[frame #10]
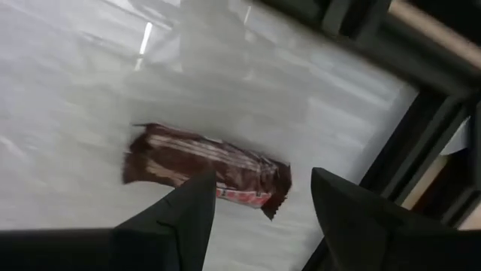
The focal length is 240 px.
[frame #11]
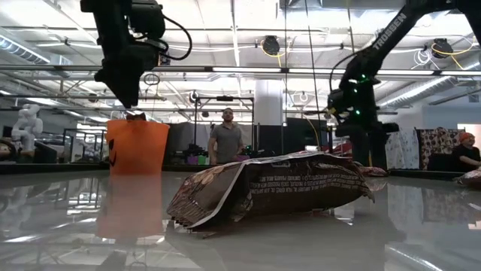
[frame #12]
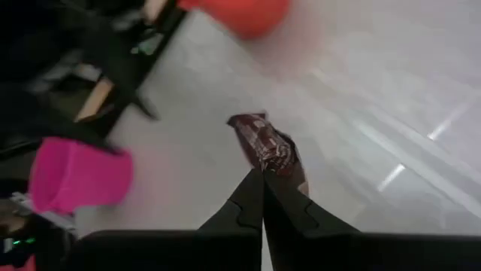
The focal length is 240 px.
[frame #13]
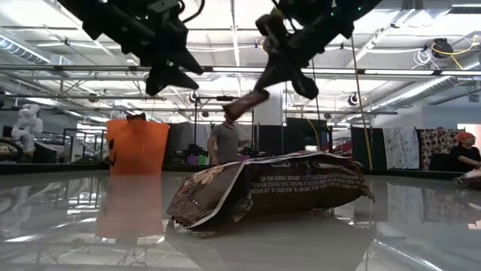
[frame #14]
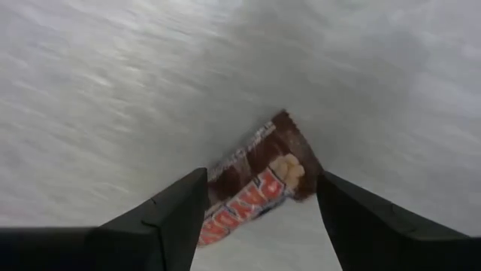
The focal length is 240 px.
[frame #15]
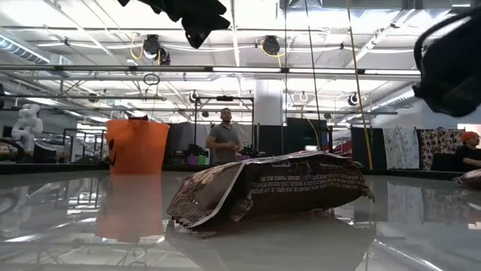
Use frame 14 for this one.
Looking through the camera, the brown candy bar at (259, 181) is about 4.2in away.
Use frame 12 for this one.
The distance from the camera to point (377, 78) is 10.0in.
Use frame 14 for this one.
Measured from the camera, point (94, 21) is 3.7in away.
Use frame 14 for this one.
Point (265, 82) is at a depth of 3.9in.
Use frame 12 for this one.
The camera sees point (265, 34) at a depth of 14.1in.
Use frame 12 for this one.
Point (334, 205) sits 9.9in from the camera.
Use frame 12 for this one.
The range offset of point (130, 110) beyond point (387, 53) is 10.7in.
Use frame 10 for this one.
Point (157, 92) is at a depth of 5.2in.
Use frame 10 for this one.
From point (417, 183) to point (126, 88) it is 7.8in.
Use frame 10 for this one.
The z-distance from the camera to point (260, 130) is 5.8in.
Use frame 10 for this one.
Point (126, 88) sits 5.1in from the camera.
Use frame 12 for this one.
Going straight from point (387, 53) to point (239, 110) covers 7.5in.
